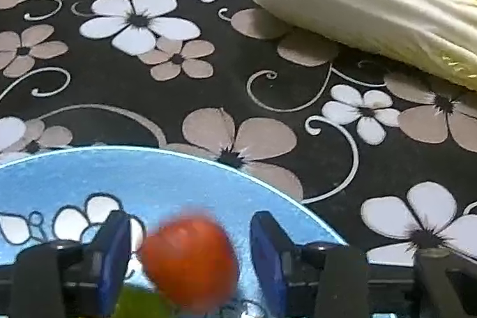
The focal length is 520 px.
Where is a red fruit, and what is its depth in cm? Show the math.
Position in the image: (187, 258)
Endpoints: (154, 283), (231, 244)
Size in the image = sqrt((231 - 154)**2 + (283 - 244)**2) = 86 px
Physical size ~ 2.4 cm
Distance from the camera = focal length * physical size / size in the image = 520 * 2.4 / 86 = 14.5 cm
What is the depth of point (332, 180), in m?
0.243
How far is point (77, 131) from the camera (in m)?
0.265
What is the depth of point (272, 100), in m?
0.283
